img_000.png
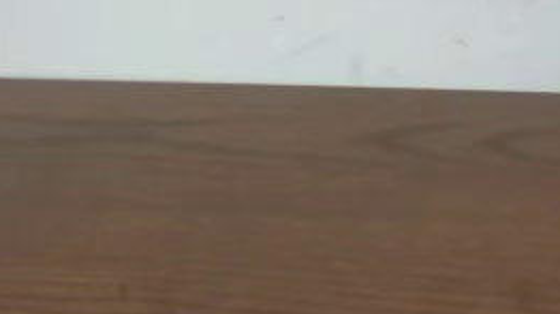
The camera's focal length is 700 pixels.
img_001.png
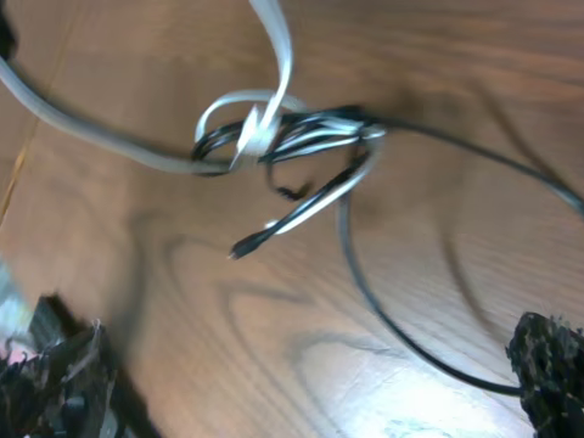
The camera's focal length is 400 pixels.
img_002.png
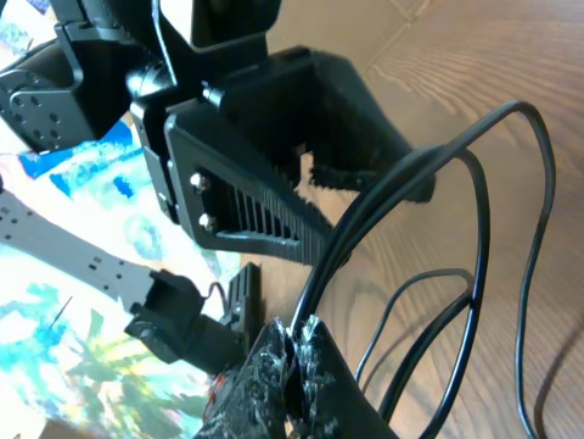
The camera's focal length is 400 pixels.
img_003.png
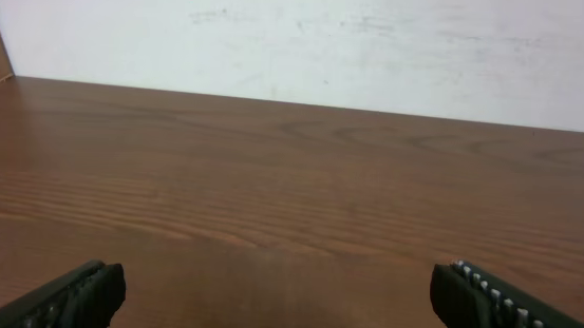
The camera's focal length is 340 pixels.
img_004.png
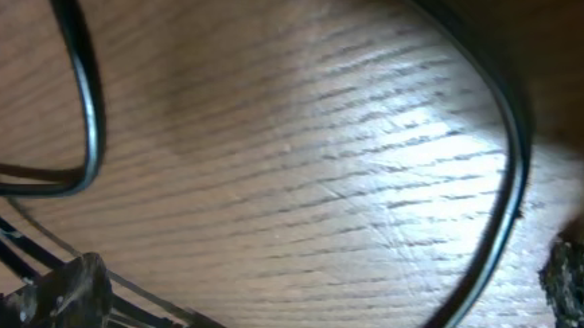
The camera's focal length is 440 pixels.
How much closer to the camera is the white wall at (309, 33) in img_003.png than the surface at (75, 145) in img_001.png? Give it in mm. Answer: 126 mm.
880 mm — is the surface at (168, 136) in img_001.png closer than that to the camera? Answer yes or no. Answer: Yes.
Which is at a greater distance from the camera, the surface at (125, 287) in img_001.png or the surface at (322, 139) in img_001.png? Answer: The surface at (125, 287) in img_001.png.
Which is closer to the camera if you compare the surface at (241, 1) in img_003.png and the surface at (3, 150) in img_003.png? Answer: The surface at (3, 150) in img_003.png.
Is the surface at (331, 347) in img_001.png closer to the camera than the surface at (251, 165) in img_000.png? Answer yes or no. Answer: Yes.
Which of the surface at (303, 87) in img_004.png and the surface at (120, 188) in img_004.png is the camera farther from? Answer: The surface at (120, 188) in img_004.png.
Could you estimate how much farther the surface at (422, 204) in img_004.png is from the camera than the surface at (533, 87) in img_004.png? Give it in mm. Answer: About 23 mm.
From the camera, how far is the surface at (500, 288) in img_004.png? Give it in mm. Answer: About 102 mm.
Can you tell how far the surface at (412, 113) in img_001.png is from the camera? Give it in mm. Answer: About 288 mm.
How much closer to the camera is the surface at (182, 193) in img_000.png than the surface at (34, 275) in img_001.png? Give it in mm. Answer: 200 mm.
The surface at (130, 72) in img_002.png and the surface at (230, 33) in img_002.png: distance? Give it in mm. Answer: About 106 mm.
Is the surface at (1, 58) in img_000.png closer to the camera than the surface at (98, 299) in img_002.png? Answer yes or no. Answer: No.
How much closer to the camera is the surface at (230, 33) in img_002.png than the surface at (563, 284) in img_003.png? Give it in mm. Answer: 165 mm.
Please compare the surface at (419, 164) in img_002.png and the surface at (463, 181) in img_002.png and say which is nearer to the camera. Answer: The surface at (419, 164) in img_002.png.
